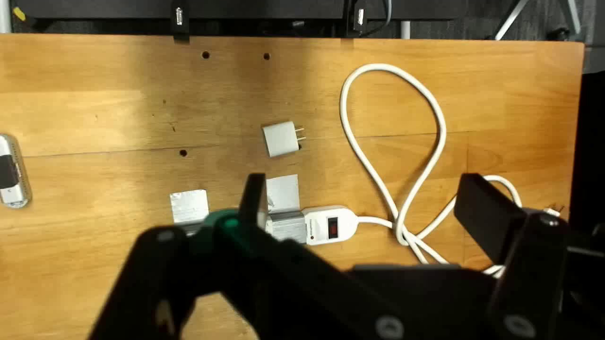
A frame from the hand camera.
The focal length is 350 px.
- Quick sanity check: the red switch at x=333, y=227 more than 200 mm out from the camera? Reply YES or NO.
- YES.
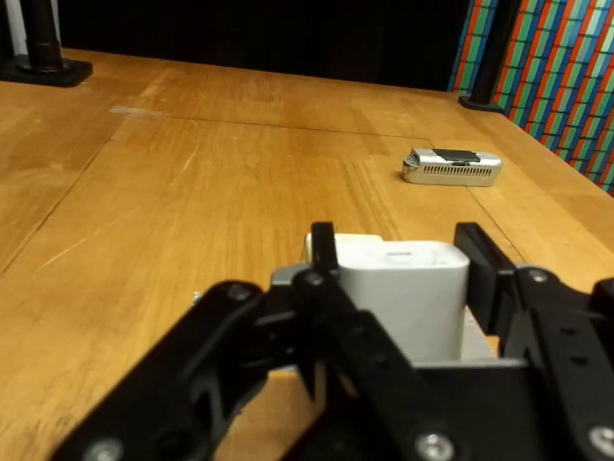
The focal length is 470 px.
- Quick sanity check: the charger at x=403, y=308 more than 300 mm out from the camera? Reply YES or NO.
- NO.
